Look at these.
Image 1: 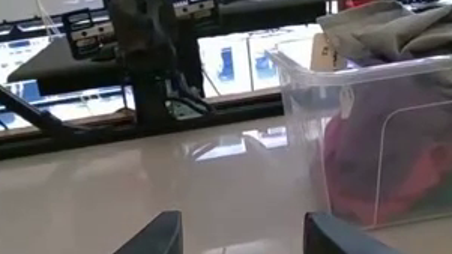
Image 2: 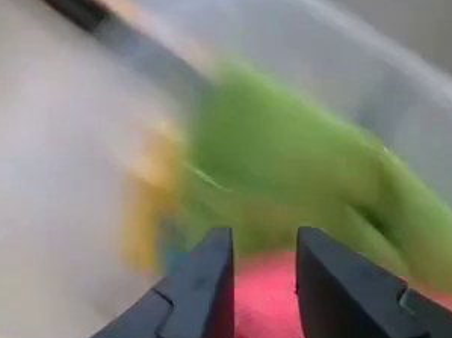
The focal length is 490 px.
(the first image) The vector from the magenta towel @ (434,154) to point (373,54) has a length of 10.6 cm.
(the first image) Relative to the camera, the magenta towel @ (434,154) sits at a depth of 42.1 cm.
